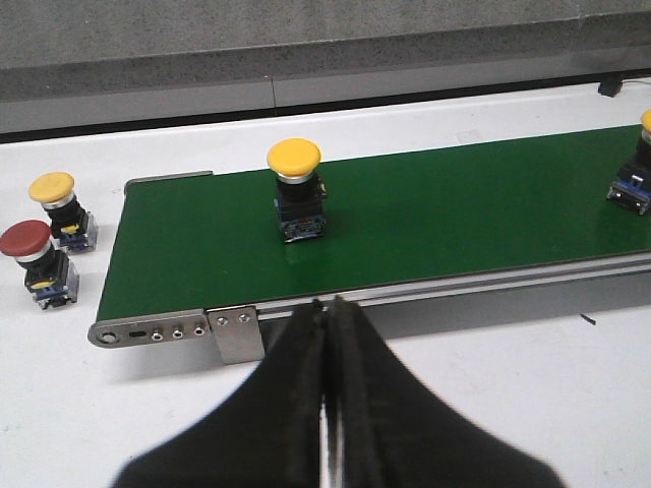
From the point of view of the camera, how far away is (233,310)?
13.73 inches

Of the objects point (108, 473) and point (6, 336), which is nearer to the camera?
point (108, 473)

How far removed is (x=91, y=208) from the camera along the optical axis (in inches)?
20.73

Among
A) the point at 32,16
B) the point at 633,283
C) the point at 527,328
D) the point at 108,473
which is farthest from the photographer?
the point at 32,16

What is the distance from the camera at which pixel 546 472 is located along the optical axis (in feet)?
0.190

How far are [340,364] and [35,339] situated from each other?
0.406m

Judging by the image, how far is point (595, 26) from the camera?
0.607m

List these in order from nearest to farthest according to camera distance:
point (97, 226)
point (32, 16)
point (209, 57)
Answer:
1. point (97, 226)
2. point (209, 57)
3. point (32, 16)

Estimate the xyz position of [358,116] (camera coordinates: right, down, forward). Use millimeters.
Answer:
(41, -134, 636)

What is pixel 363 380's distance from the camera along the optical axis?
0.081m

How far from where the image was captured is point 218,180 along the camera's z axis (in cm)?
44.7

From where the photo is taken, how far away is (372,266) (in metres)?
0.367

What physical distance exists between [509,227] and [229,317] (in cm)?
22.3

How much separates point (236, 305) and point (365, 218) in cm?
12.6

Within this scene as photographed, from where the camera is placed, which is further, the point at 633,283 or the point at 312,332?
the point at 633,283

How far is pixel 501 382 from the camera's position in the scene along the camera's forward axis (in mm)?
373

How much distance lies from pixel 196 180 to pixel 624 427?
38.1cm

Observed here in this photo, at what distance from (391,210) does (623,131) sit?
24.7 centimetres

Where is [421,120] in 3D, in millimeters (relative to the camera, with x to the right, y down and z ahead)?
(119, -126, 624)

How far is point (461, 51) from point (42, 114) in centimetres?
51.2

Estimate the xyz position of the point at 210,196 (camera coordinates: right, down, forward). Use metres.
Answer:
(-0.101, -0.021, 0.432)

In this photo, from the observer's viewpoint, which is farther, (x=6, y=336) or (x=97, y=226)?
(x=97, y=226)

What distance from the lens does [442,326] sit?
41.0 cm
